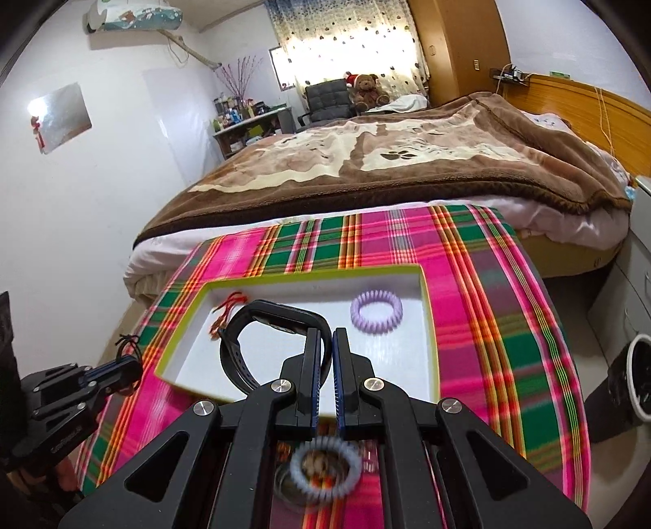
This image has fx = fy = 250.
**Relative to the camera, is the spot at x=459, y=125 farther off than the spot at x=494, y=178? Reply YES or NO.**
YES

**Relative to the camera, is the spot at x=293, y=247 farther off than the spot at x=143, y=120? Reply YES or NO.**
NO

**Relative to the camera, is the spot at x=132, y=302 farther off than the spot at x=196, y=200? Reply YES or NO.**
YES

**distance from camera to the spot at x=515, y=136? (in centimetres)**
approx. 75.9 cm

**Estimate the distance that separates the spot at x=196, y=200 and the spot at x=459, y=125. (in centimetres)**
approx. 129.5 cm

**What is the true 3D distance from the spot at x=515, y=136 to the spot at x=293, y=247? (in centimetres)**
approx. 115.1 cm

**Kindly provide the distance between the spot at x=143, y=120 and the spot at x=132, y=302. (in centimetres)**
approx. 129.8 cm

